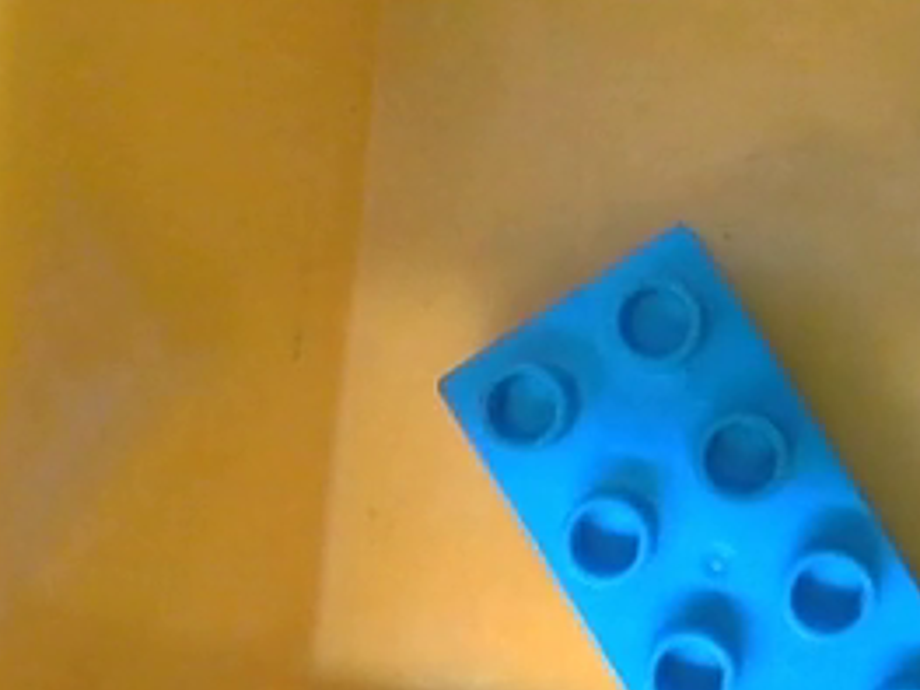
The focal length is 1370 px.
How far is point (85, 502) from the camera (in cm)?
11.5
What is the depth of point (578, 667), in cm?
16.4
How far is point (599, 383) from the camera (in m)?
0.14
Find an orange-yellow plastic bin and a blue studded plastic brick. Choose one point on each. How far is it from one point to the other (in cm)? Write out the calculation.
Orange-yellow plastic bin: pixel (844, 5), depth ≈ 15.1 cm
Blue studded plastic brick: pixel (729, 551), depth ≈ 13.7 cm
Offset across the image ≈ 6.1 cm
Depth offset = 15.1 − 13.7 = 1.4 cm
Total distance = √(offset across the image² + depth offset²) = √(6.1² + 1.4²) = 6.3 cm
